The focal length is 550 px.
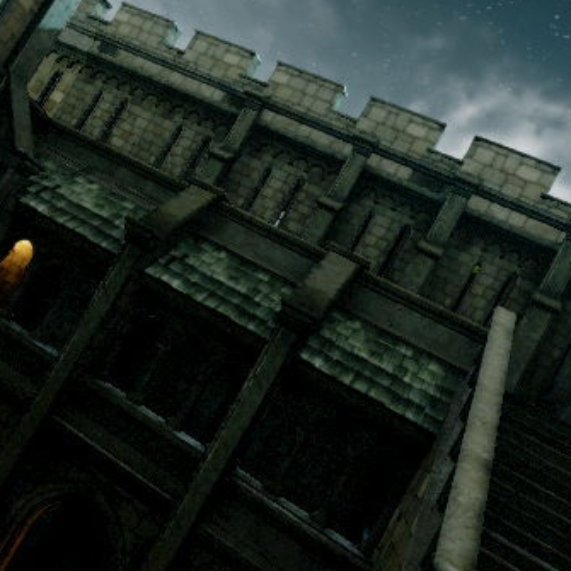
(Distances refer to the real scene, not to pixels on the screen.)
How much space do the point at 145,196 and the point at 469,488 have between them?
30.2 ft

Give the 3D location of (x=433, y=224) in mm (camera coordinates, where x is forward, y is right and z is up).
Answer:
(14629, 3723, 1579)

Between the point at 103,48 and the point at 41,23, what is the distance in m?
6.07

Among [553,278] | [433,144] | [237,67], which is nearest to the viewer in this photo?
[553,278]

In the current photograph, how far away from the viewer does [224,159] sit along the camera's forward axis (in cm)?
1537

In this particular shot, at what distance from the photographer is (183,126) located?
16.6m

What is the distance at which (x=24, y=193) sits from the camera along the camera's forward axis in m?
11.6

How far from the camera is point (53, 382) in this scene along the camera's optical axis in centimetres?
1010

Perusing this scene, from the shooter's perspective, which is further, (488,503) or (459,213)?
(459,213)

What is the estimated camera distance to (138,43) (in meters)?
17.3

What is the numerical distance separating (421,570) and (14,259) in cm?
1439

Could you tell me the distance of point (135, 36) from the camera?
56.9ft

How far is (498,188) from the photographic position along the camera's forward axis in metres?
14.7

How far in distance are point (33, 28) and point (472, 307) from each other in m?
12.3

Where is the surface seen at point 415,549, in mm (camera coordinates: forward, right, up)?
(6763, 1523, -3199)

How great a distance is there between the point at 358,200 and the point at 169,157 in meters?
5.84

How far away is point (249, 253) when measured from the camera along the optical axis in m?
12.0

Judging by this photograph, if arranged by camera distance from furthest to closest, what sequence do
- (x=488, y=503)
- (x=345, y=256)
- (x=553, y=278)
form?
(x=553, y=278) → (x=345, y=256) → (x=488, y=503)

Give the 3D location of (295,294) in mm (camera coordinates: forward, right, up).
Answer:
(10188, 130, -159)

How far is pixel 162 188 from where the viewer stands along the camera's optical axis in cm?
1263

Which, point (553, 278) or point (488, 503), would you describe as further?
point (553, 278)

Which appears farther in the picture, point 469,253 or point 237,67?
point 237,67

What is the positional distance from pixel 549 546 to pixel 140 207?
9.70 m
